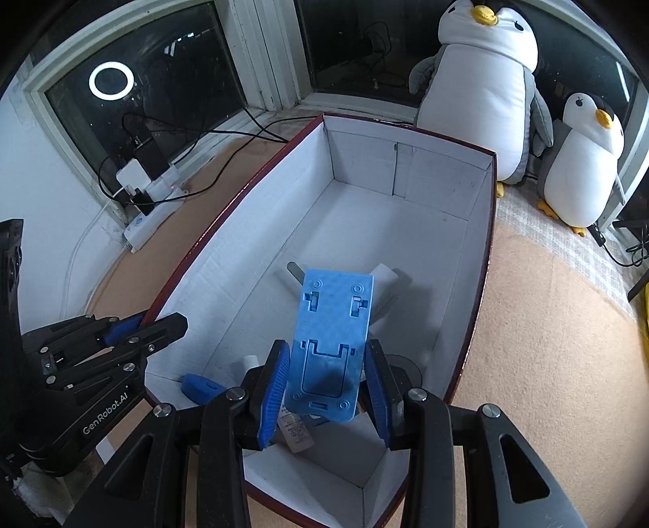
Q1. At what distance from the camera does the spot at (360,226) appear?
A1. 27.6 centimeters

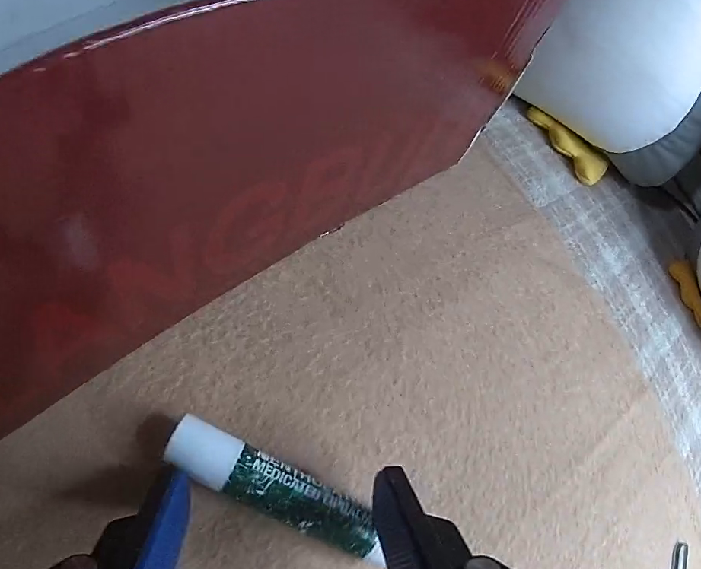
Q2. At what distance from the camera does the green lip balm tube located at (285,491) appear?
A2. 11.2 centimeters

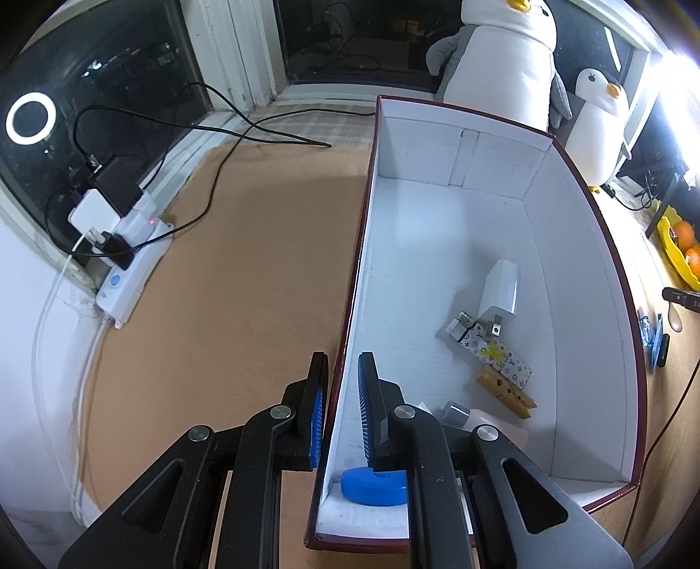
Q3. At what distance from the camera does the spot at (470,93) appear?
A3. 24.7 centimeters

